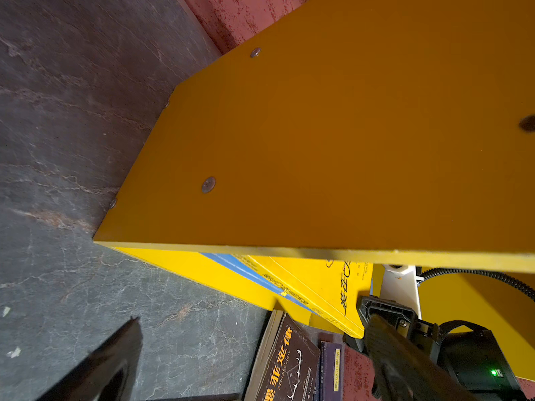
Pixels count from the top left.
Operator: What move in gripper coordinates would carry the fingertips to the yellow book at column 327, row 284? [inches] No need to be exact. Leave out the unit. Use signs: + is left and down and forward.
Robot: [-3, 3, 3]
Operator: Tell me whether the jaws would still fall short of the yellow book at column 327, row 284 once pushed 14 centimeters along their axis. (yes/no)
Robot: no
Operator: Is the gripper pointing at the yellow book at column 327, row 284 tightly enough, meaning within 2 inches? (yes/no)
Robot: no
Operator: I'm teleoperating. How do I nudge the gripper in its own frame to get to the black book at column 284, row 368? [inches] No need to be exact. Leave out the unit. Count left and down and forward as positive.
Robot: [-2, 14, 7]
